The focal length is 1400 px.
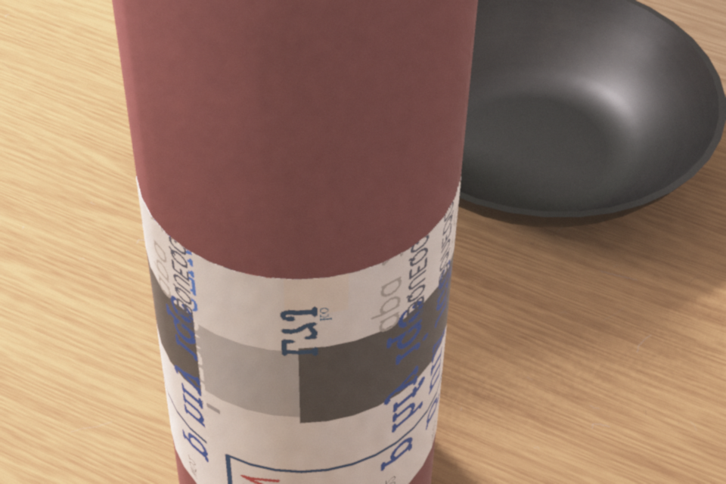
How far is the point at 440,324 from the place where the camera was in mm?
404

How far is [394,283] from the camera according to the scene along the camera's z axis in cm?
36.3

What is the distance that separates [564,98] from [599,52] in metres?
0.03

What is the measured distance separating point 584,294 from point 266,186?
0.837ft

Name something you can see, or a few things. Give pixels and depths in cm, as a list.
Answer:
- bowl (583, 111): 62.2 cm

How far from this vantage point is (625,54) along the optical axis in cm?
62.4

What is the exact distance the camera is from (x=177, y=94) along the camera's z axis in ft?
1.04

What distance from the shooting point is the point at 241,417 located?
0.40 metres

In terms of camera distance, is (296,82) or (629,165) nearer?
(296,82)

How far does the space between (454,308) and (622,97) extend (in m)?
0.14

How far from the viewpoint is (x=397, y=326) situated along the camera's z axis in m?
0.38

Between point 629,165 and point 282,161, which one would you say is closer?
point 282,161

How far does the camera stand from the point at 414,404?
0.41 m

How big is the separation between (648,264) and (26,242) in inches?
9.92

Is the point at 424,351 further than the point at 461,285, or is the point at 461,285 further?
the point at 461,285

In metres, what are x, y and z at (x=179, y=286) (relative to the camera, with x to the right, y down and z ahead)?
(-0.049, 0.012, 0.371)

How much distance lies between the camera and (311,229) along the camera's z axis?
337mm

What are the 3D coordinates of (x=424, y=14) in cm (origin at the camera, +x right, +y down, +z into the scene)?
(1.3, -4.9, 30.3)
